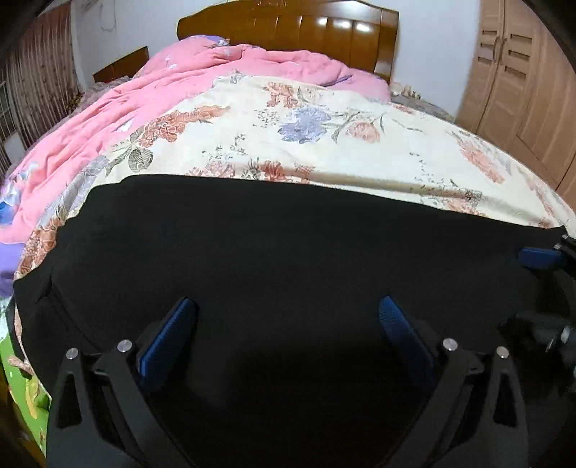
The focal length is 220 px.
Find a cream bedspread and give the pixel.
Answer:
[324,143]

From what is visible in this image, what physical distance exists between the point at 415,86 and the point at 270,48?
1.091 metres

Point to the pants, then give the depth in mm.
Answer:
[273,259], 115 mm

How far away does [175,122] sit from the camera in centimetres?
24.2

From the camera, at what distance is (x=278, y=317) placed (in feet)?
0.326

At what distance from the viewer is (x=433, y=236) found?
0.419ft

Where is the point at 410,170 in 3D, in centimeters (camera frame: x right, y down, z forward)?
(12.5, -6.8, 19.4)

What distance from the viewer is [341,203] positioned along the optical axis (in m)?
0.137

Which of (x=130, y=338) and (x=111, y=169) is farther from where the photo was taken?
(x=111, y=169)

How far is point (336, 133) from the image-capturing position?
23.7 cm

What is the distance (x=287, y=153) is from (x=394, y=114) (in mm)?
226

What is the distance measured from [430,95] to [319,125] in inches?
65.52

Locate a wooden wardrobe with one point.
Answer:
(521, 72)

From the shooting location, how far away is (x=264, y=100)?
0.996ft

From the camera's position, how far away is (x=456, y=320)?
9.5 centimetres

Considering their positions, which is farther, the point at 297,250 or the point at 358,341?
the point at 297,250

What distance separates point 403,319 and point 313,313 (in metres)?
0.042

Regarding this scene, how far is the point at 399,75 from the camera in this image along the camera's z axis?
1150mm

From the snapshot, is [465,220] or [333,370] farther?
[465,220]

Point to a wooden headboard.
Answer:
[298, 25]

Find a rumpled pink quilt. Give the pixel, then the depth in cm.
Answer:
(162, 94), 51.8 cm

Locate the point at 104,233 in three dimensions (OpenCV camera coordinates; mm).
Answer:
(-120, -3, 110)

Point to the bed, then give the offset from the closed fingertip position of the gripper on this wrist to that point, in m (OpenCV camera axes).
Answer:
(360,151), offset (0.076, -0.124, 0.081)
